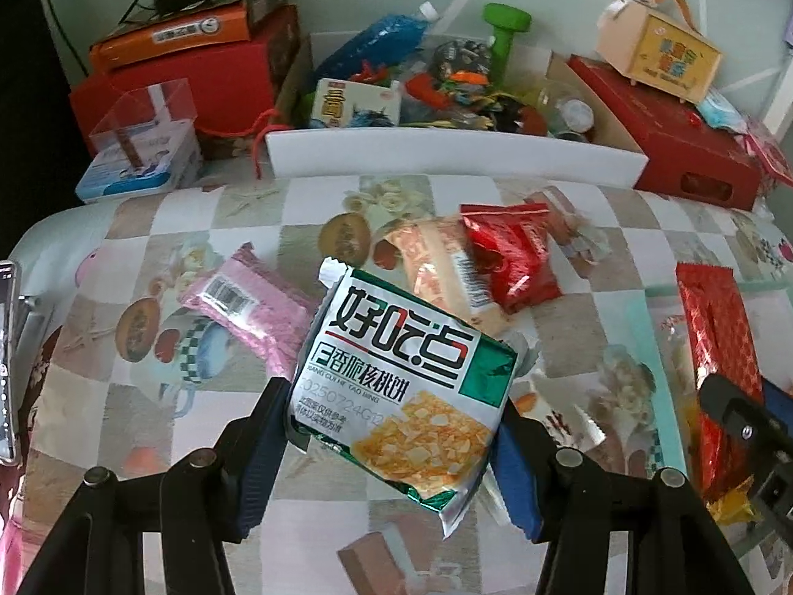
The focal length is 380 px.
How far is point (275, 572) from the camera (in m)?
0.16
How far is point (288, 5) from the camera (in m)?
0.44
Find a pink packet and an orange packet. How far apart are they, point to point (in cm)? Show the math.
Pink packet: at (245, 306), depth ≈ 21.5 cm
Orange packet: at (437, 267), depth ≈ 23.1 cm
Gap across the image ≈ 11.8 cm
Depth gap = 23.1 − 21.5 = 1.6 cm
Straight-line distance = √(gap across the image² + depth gap²) = √(11.8² + 1.6²) = 11.9 cm
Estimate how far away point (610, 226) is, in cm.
30.3
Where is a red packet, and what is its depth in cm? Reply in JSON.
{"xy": [512, 250], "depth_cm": 22.8}
